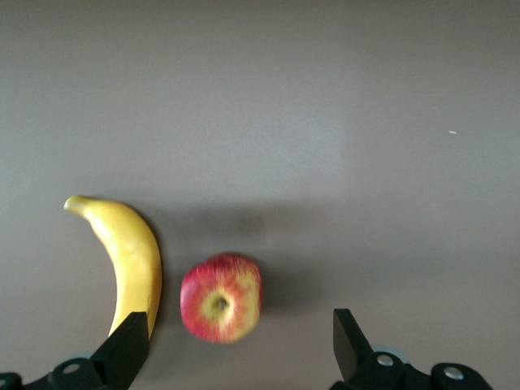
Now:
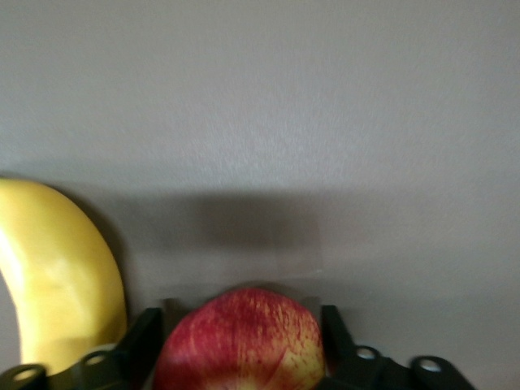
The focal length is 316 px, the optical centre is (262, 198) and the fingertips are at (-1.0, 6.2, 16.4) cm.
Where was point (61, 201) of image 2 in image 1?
[130, 211]
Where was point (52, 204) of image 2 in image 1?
[127, 213]
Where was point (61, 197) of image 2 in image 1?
[129, 209]
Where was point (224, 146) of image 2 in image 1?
[211, 180]
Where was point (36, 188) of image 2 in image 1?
[118, 204]
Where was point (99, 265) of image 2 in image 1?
[150, 243]
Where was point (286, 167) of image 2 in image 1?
[245, 191]
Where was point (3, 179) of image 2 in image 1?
[101, 200]
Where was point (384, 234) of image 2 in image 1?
[299, 225]
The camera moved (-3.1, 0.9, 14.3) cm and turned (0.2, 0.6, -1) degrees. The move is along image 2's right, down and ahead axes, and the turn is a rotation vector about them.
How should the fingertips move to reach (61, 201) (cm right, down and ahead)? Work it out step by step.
Match in image 1: (130, 211)
Lens distortion: small
Corrected for the turn = (130, 211) rotated by (-0.2, -0.6, 1) degrees = (126, 210)
Shift in x = 126 - 61 = 65 px
Pixels from centre = 126 - 262 = -136 px
Depth = (focal length * move right - pixels from centre * move ahead) / shift = (316 * (-3.1) - (-136) * 14.3) / 65 = (-979.6 - (-1944.8)) / 65 = 965.2 / 65 = 14.8 cm
Right of the camera = (x - centre x) * depth / focal length = (61 - 262) * 14.8 / 316 = -9.4 cm
Down from the camera = (y - centre y) * depth / focal length = (201 - 198) * 14.8 / 316 = 0.1 cm
Offset = (right, down, depth) - fingertips = (-9.4, 0.1, 14.8) - (-1.0, 6.2, 16.4) = (-8.4, -6.1, -1.6) cm
Between the fingers? no
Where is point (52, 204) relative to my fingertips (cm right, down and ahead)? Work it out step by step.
Match in image 1: (127, 213)
Lens distortion: small
Corrected for the turn = (127, 213) rotated by (-0.2, -0.6, 1) degrees = (123, 212)
Shift in x = 123 - 52 = 71 px
Pixels from centre = 123 - 262 = -139 px
Depth = (focal length * move right - pixels from centre * move ahead) / shift = (316 * (-3.1) - (-139) * 14.3) / 71 = (-979.6 - (-1987.7)) / 71 = 1008.1 / 71 = 14.2 cm
Right of the camera ~ -9.6 cm
Down from the camera ~ 0.3 cm
Offset = (right, down, depth) - fingertips = (-9.6, 0.3, 14.2) - (-1.0, 6.2, 16.4) = (-8.6, -5.9, -2.2) cm
Between the fingers? no
